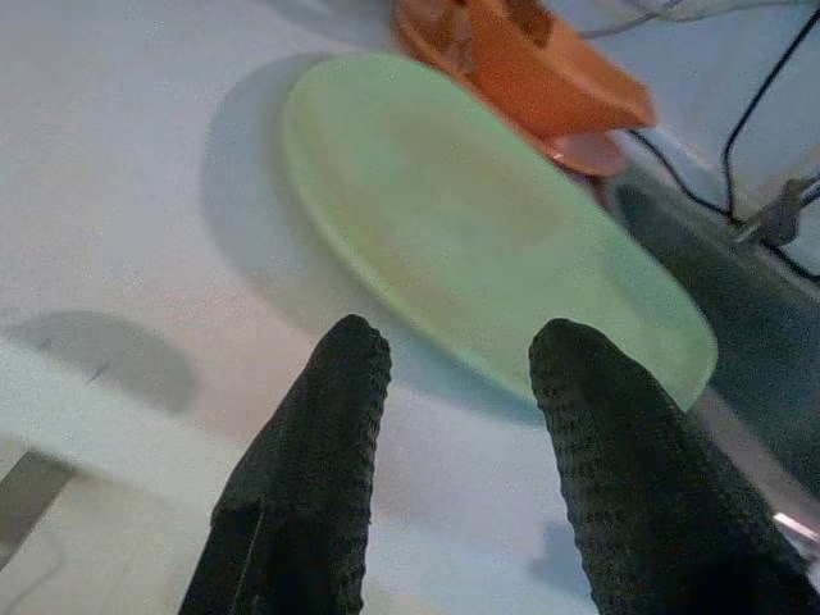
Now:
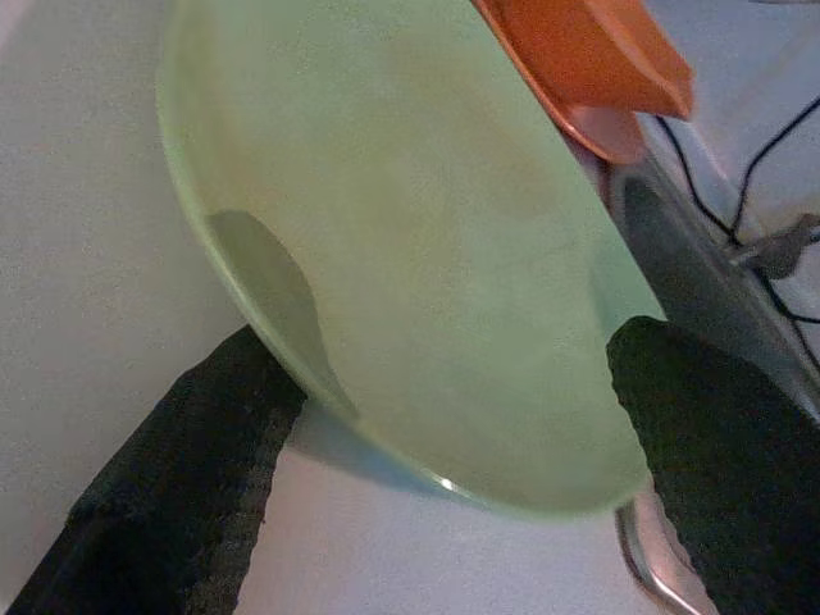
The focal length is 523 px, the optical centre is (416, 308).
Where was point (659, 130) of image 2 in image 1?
[635, 141]
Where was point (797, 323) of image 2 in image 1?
[819, 282]
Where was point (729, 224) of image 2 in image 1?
[724, 207]
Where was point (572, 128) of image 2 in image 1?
[559, 157]
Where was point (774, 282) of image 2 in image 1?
[784, 248]
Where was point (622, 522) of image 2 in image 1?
hidden
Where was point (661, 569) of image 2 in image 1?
hidden
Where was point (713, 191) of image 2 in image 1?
[700, 182]
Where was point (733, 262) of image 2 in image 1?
[738, 239]
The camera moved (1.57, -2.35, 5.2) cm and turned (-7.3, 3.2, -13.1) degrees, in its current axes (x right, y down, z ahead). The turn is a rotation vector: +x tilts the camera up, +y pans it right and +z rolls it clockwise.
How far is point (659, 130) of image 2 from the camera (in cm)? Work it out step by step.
In image 1: (635, 141)
Lens distortion: small
Corrected for the turn = (635, 141) rotated by (7.3, -3.2, 13.1) degrees = (650, 123)
Disparity in x = 650 - 659 = -9 px, too small to triangulate
Depth by eye ~ 51.8 cm
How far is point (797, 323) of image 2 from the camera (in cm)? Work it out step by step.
In image 1: (819, 282)
Lens distortion: small
Corrected for the turn = (819, 282) rotated by (7.3, -3.2, 13.1) degrees = (779, 304)
Disparity in y = 304 - 323 = -19 px
Pixels from centre = 304 - 308 = -4 px
Depth = (focal length * move down - pixels from centre * move ahead) / disparity = (523 * (-2.35) - (-4) * 5.2) / (-19) = (-1229.05 - (-20.8)) / (-19) = -1208.25 / (-19) = 63.6 cm
